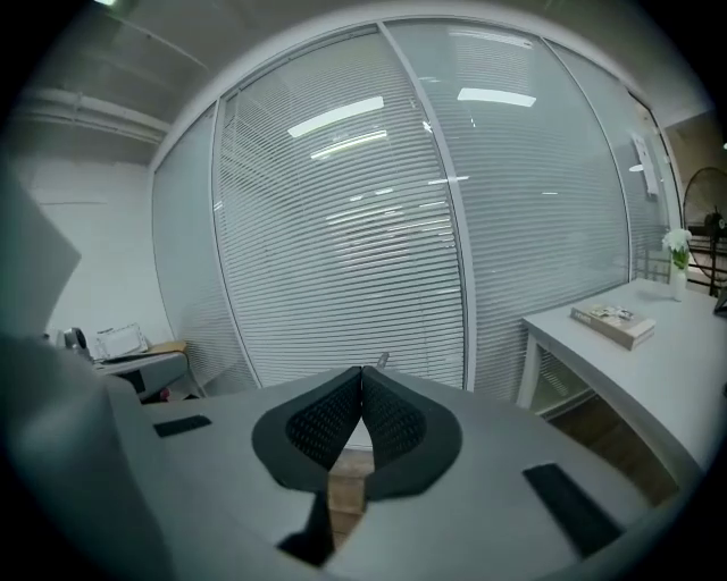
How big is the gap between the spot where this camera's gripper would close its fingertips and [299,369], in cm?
68.8

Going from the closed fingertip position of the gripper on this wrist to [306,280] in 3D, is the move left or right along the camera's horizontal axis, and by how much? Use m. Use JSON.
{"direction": "left", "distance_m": 0.203}

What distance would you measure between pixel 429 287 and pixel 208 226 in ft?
3.417

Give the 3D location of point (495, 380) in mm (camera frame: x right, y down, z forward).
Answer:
(495, 356, 507)

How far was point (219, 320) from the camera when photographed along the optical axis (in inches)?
29.23

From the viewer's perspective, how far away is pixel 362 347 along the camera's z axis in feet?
1.928

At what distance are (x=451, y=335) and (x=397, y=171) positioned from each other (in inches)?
21.59

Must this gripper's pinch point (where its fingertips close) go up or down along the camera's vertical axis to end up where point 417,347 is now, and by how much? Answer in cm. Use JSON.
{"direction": "down", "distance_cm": 15.5}

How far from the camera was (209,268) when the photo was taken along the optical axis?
27.46 inches

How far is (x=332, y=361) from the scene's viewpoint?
24.50 inches

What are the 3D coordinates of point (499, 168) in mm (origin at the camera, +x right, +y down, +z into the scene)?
(413, -363, 383)

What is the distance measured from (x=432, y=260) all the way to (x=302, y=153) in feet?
1.923

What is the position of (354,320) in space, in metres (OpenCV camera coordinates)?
(-0.033, 0.116, 0.579)

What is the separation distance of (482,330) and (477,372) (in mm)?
171

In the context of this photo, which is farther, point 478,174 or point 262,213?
point 262,213

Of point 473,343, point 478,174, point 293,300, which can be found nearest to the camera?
point 478,174

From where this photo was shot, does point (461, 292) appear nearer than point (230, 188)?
Yes

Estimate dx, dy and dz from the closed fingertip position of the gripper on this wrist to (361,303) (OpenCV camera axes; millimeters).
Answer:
(-2, 3, 458)

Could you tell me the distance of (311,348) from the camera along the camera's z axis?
633mm

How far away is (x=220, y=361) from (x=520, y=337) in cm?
148.2

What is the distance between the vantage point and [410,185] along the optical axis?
1.521 feet

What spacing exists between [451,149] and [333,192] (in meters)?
0.397

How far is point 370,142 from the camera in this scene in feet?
1.500

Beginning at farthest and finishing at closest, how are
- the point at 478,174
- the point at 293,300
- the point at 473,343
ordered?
the point at 293,300 → the point at 473,343 → the point at 478,174

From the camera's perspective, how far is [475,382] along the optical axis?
1.728 ft

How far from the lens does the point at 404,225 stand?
49.2 centimetres
